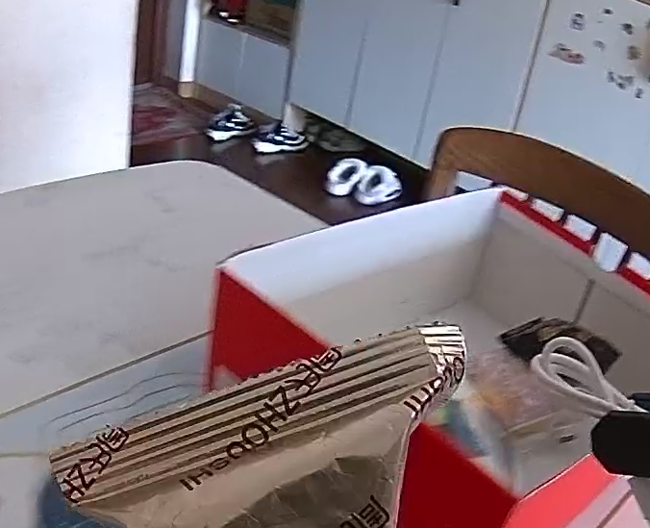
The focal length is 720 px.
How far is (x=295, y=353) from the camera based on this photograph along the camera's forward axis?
0.36 meters

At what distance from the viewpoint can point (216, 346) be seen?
1.350ft

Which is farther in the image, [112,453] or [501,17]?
[501,17]

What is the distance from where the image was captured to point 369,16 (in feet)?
8.10

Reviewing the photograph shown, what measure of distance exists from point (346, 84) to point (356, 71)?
6.7 centimetres

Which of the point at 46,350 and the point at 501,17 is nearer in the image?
the point at 46,350

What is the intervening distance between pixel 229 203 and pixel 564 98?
1.61 m

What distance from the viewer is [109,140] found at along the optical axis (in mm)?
1466

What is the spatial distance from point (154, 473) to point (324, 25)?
265.8cm

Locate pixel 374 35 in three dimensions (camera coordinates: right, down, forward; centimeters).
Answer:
(18.1, -81.7, 247.4)

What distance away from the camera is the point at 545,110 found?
2.09 meters

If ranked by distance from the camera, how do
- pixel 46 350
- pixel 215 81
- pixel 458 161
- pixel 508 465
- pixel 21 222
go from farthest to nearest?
pixel 215 81
pixel 458 161
pixel 21 222
pixel 46 350
pixel 508 465

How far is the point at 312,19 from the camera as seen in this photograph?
2655mm

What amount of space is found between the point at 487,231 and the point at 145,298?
279mm

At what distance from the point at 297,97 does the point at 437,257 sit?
2390 millimetres

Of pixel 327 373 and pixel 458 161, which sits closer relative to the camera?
pixel 327 373

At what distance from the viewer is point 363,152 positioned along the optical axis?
2.80 meters

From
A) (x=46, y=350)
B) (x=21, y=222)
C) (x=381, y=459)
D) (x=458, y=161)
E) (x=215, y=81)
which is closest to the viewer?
(x=381, y=459)

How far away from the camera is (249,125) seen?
9.589 feet

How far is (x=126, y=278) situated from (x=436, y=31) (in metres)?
1.97

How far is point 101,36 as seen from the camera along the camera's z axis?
52.50 inches

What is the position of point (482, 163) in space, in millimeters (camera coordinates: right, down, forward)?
(222, -147, 1002)

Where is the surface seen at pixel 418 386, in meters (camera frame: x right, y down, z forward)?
(0.019, 0.024, 0.143)
